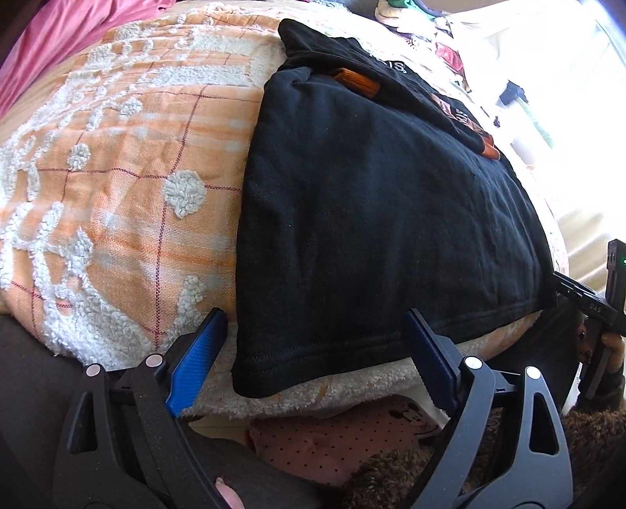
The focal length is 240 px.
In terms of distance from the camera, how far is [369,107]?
0.158 metres

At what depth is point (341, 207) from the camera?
0.125m

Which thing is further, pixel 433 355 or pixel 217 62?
pixel 217 62

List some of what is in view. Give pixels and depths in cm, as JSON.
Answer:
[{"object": "black sweater", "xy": [382, 204], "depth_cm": 13.6}, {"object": "pink dotted cloth", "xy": [336, 442], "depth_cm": 26.8}]

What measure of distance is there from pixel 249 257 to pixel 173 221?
1.67 inches

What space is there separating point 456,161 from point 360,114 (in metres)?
0.097

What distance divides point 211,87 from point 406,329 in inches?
8.08

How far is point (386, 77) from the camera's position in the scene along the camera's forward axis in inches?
7.79

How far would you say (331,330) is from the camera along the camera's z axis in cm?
11.3

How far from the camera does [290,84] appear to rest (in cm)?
13.4

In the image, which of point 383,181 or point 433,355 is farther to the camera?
point 383,181

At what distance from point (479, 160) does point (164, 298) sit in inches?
12.95

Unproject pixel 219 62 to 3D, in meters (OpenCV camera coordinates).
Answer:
(-0.095, -0.192, 0.178)

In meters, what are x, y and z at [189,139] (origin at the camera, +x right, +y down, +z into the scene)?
(-0.070, -0.063, 0.115)

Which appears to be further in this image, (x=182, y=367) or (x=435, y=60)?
(x=435, y=60)

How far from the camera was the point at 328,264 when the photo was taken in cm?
11.5

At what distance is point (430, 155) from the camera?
0.542 feet

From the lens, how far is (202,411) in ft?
0.333
